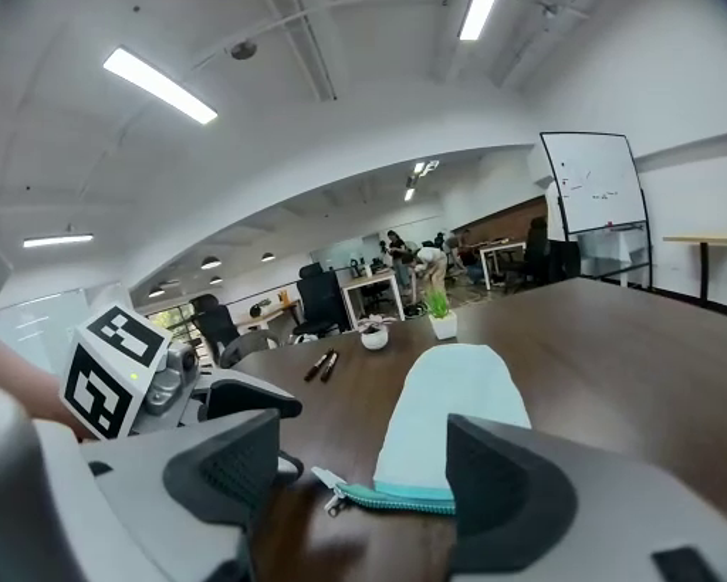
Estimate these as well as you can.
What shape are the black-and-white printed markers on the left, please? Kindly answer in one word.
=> Square
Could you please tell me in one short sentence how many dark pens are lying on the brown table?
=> There are two dark pens on the table.
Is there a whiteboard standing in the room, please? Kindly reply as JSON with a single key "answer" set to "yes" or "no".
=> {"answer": "yes"}
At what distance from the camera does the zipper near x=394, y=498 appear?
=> 12.7cm
